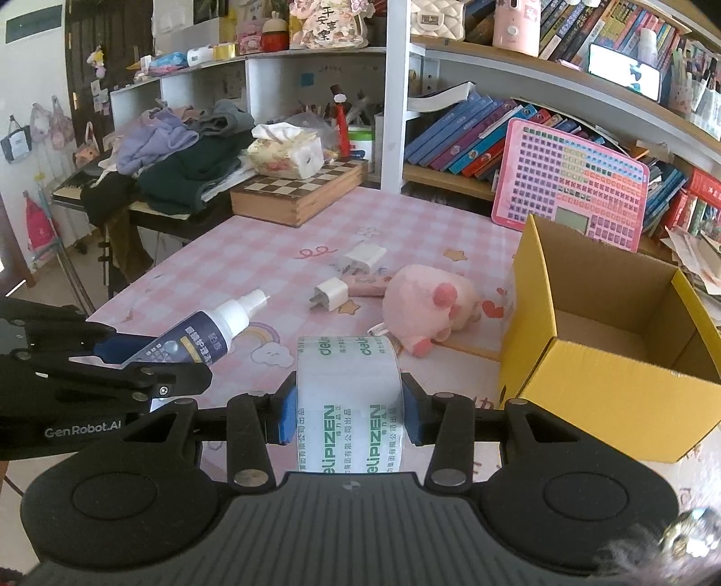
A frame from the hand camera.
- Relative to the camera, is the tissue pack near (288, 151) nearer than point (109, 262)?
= Yes.
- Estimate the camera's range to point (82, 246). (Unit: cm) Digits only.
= 189.7
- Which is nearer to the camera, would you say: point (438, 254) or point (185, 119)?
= point (438, 254)
